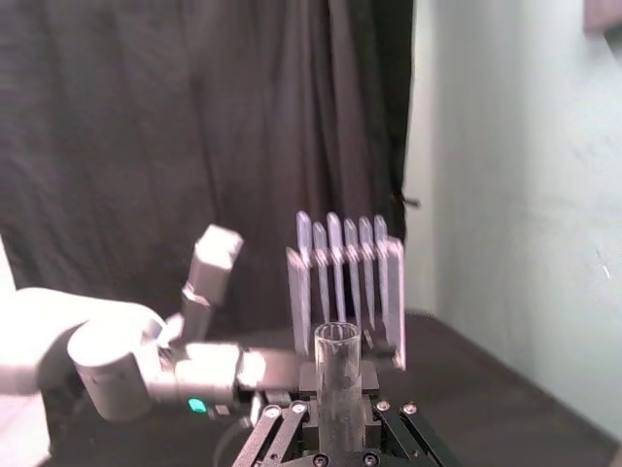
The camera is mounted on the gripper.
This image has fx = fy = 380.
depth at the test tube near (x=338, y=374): 5.5 inches
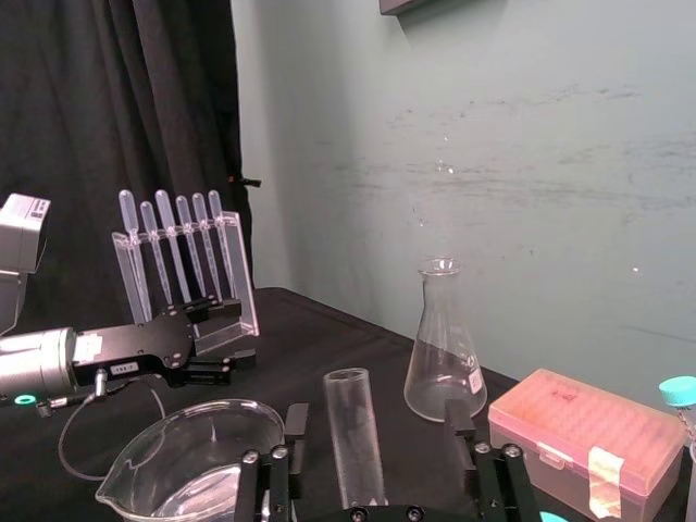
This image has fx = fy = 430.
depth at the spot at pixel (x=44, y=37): 39.1 inches
